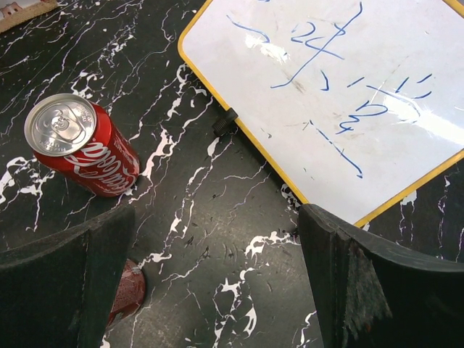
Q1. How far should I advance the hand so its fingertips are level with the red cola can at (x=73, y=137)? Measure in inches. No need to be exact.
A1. 3

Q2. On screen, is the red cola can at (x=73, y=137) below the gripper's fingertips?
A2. no

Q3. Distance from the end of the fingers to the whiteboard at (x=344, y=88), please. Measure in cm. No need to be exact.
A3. 20

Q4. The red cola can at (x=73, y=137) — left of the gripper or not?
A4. yes

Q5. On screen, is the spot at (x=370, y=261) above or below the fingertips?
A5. below

